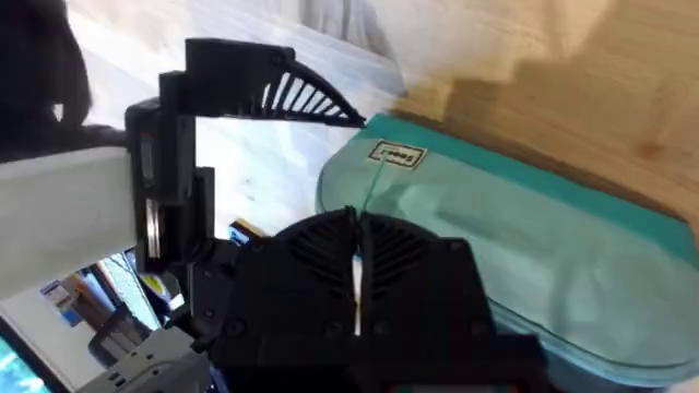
Of pixel (205,252) and pixel (590,121), the one with the larger depth is pixel (205,252).
Pixel (636,230) is farther from the camera than pixel (451,287) by 8 cm.
In this photo, of pixel (294,16) and pixel (614,44), the one closer to the camera is pixel (614,44).
From where the picture was taken, pixel (196,73) is about 21 cm away.
